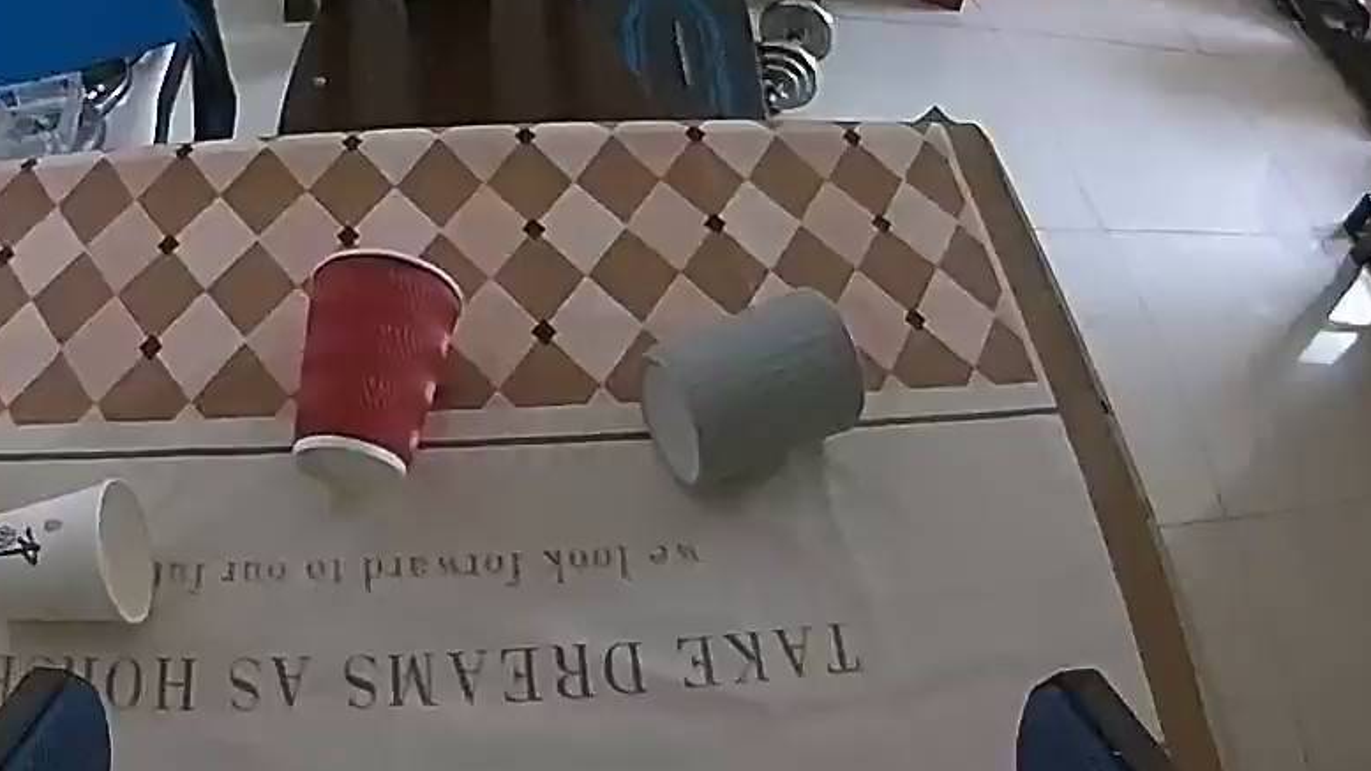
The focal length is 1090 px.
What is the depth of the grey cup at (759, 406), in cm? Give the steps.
True span ≈ 8.0 cm
Edge pixels: (724, 321), (781, 460)
Span in the image = √((781 - 724)² + (460 - 321)²) = 150 px
Distance from the camera = focal length × true span / span in the image = 1090 × 8.0 / 150 = 58.1 cm
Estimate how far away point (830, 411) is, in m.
0.570
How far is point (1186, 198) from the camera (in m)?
1.849
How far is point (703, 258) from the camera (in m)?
0.702
